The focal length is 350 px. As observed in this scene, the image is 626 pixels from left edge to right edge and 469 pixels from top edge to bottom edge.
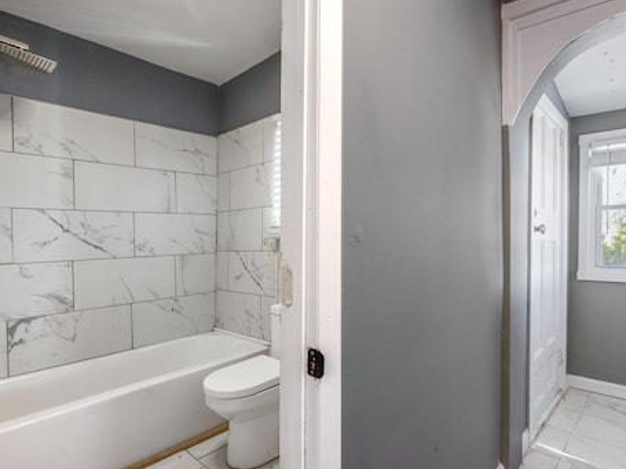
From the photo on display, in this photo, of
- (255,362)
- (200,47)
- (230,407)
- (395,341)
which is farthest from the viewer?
(200,47)

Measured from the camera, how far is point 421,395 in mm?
1104

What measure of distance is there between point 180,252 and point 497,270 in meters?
2.34

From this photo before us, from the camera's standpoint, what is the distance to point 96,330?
255 cm

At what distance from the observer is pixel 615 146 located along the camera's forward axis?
8.09 ft

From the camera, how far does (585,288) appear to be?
256cm

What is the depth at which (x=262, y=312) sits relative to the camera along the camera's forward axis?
8.78 ft

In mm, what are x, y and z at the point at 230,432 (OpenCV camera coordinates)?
(-429, 1087, 1975)

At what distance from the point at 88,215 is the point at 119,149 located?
0.50 meters

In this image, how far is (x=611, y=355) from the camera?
240cm

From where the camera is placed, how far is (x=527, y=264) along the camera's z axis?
177 cm

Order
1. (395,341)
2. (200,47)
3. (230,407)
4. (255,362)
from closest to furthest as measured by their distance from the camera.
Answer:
(395,341) → (230,407) → (255,362) → (200,47)

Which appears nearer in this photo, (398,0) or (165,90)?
(398,0)

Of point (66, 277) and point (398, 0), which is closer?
point (398, 0)

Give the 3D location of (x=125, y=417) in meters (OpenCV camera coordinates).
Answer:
(-0.96, 0.97, 1.99)

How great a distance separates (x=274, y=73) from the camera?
2.61 meters

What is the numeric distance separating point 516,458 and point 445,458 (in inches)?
31.2

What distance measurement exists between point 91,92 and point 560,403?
3934mm

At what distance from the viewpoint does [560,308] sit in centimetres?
243

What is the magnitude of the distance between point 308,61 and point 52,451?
2082 millimetres

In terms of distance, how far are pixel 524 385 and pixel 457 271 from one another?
41.2 inches

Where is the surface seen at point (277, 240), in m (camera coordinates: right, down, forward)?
(-0.23, 0.05, 2.59)

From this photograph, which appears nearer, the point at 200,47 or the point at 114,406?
the point at 114,406
